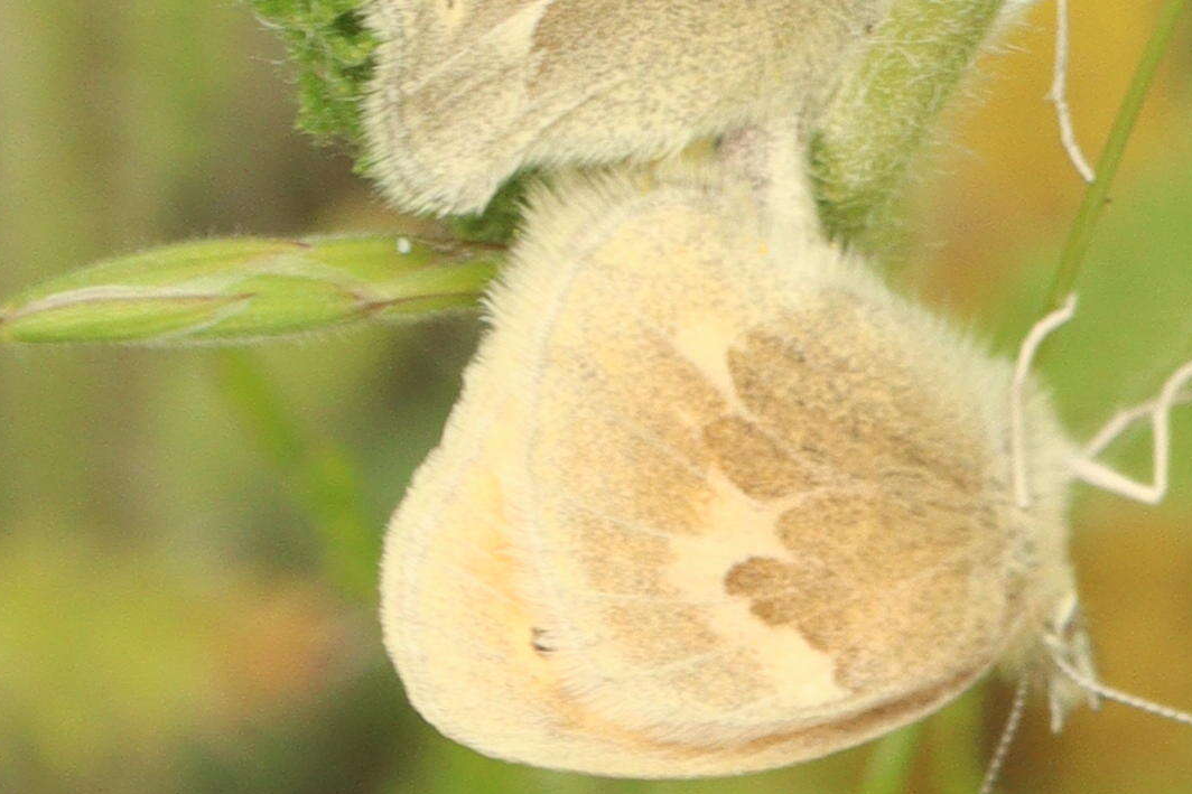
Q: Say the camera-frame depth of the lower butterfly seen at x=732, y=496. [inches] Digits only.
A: 3.5
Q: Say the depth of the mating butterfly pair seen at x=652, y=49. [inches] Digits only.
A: 3.7
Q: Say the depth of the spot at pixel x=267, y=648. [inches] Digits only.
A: 5.3
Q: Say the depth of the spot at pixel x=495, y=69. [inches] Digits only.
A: 3.7
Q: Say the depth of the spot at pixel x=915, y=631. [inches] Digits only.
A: 3.5
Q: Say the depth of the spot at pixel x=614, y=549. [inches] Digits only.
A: 3.5
